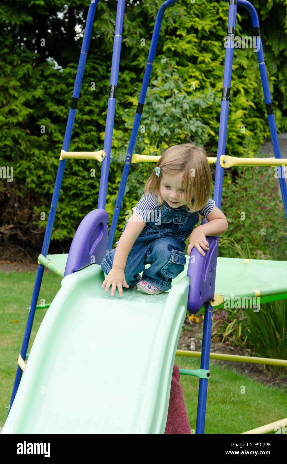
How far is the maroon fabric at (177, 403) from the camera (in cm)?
176.9
